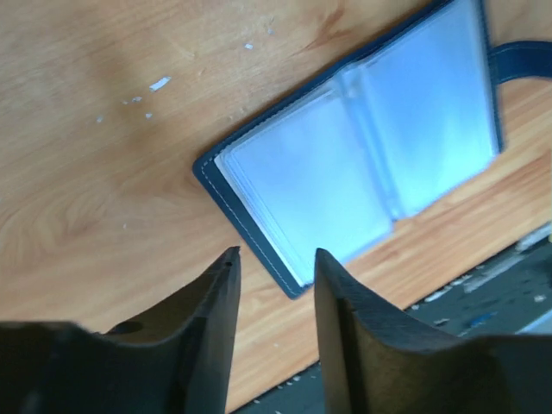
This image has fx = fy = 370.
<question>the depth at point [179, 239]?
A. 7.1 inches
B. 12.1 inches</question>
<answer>A. 7.1 inches</answer>
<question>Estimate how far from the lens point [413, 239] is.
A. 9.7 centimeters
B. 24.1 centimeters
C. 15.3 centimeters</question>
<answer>B. 24.1 centimeters</answer>
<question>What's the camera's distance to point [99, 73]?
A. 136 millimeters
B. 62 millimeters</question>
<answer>A. 136 millimeters</answer>
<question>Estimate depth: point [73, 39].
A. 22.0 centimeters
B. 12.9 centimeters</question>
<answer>B. 12.9 centimeters</answer>
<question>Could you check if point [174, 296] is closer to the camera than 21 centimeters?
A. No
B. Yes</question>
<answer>B. Yes</answer>
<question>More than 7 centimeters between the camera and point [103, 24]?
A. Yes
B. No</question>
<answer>A. Yes</answer>
